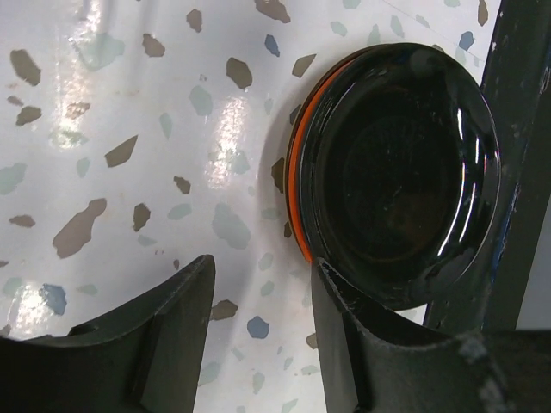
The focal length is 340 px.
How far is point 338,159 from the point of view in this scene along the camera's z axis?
0.183 meters

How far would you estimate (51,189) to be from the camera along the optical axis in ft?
0.472

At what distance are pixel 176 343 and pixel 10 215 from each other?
4.08 inches

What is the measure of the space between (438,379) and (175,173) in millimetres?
148

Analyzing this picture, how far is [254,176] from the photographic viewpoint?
0.597 ft

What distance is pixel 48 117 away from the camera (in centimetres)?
14.0

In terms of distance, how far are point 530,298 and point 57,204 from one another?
14.49 inches

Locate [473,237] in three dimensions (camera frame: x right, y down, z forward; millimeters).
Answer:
(127, 18, 220)

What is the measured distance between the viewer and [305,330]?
20.9cm

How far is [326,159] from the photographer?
17.5cm

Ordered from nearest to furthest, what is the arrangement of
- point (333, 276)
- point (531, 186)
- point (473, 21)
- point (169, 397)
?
point (169, 397) → point (333, 276) → point (473, 21) → point (531, 186)

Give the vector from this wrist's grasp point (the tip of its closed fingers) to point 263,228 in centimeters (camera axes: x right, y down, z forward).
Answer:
(-0.1, -1.4, 4.0)

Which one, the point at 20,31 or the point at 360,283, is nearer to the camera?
the point at 20,31

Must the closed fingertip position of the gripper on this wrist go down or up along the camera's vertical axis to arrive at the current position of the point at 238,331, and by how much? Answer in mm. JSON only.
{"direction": "down", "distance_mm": 45}

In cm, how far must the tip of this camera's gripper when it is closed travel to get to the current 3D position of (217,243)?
4.0

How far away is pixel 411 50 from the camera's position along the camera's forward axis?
0.584 ft

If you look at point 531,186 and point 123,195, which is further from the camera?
point 531,186

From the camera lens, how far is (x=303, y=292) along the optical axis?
205mm

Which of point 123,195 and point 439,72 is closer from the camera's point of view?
point 123,195

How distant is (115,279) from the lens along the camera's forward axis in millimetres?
159

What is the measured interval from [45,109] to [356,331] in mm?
150

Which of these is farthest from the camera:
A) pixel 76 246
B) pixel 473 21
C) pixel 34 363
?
pixel 473 21

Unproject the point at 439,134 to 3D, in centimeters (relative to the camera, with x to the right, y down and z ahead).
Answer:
(10.0, -4.7, 21.1)

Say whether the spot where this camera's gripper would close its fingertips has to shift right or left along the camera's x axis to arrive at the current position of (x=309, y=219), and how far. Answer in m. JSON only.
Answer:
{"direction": "right", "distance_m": 0.022}

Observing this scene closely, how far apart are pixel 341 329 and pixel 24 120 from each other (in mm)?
149

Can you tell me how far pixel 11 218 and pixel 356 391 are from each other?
0.497 ft

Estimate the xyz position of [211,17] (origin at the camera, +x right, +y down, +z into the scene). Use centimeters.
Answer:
(-3.4, -9.3, 16.2)
